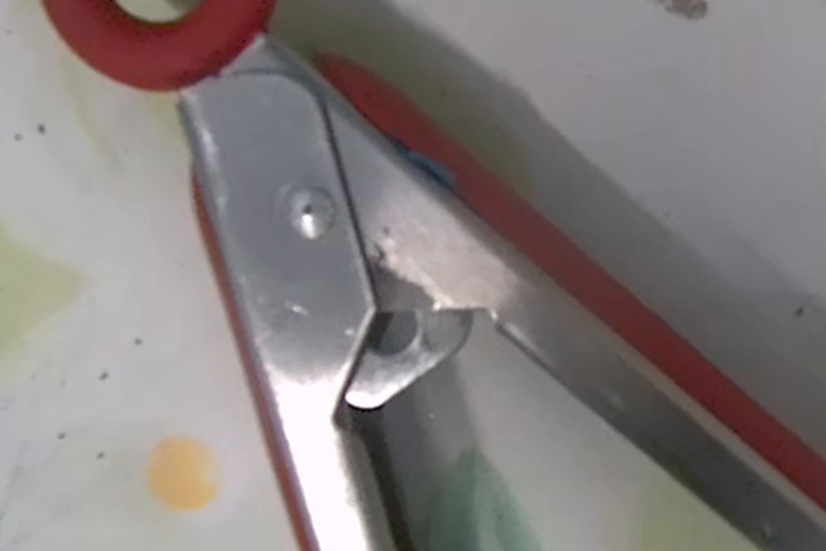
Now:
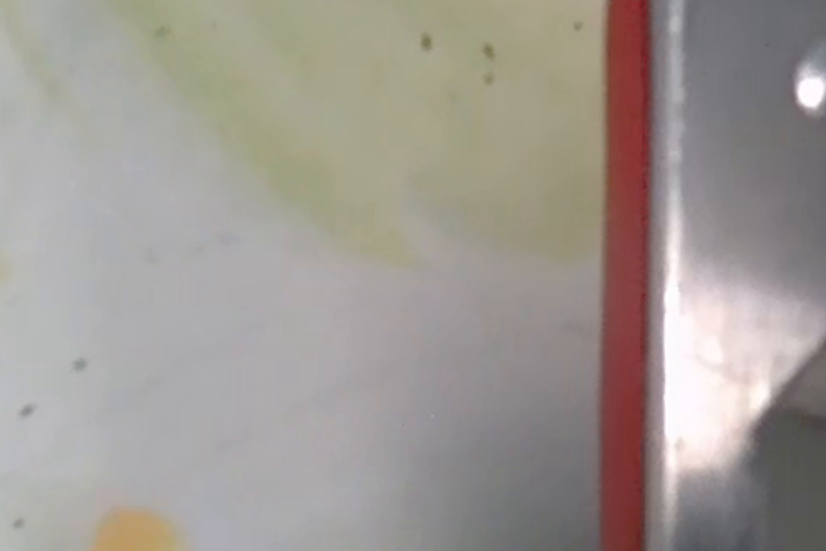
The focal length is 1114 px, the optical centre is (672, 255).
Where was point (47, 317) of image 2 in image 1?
[114, 312]
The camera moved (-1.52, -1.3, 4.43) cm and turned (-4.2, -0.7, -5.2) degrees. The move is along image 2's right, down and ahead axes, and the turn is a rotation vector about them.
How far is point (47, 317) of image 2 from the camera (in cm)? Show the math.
Same point in image 1: (114, 312)
Lens distortion: small
With the camera's turn undone = (114, 312) rotated by (4.2, 0.7, 5.2) degrees = (131, 180)
Parallax in y = 180 − 317 = -137 px
Pixels from centre = 180 − 255 = -75 px
Depth = (focal length × move down − pixels from centre × move ahead) / parallax = (1114 × (-1.3) − (-75) × 4.43) / (-137) = (-1448.2 − (-332.25)) / (-137) = -1115.95 / (-137) = 8.1 cm
